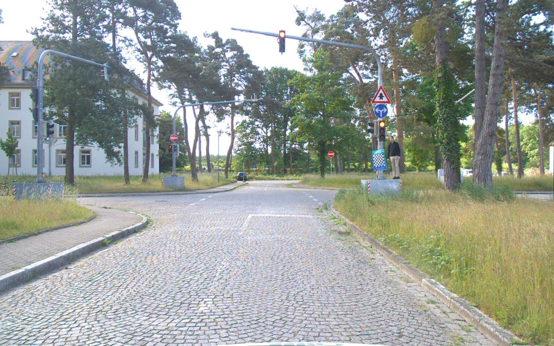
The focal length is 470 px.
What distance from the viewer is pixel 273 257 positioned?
27.6ft

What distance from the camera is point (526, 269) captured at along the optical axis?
519cm

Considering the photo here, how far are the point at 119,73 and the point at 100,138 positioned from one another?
6896mm

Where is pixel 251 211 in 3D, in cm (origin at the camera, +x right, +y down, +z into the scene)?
(-115, 151, 1798)

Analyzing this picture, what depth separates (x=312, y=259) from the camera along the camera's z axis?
321 inches

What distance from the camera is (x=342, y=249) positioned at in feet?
31.3

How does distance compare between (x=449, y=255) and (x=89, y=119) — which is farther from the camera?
(x=89, y=119)

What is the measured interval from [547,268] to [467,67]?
20.4 m

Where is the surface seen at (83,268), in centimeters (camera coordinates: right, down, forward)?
(-343, 162, 806)

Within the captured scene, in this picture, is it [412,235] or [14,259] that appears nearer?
[14,259]

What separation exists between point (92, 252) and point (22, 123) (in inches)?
2289

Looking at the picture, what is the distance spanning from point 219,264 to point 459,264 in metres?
3.68

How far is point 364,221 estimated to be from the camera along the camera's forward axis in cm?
1287

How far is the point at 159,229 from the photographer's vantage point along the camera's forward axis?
1335cm

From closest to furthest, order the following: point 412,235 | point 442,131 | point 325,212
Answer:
point 412,235, point 325,212, point 442,131

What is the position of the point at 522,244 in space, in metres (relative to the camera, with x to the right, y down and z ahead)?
(2.79, 0.83, 5.39)

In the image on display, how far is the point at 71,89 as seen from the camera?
31968 mm

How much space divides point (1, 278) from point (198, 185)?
35.3m

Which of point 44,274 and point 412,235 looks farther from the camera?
point 412,235

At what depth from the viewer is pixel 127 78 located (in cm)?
3365

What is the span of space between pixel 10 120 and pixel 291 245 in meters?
61.1

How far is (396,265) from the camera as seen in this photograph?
8.38m

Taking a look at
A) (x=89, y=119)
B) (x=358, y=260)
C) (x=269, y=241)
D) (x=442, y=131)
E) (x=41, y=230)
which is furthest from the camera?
(x=89, y=119)
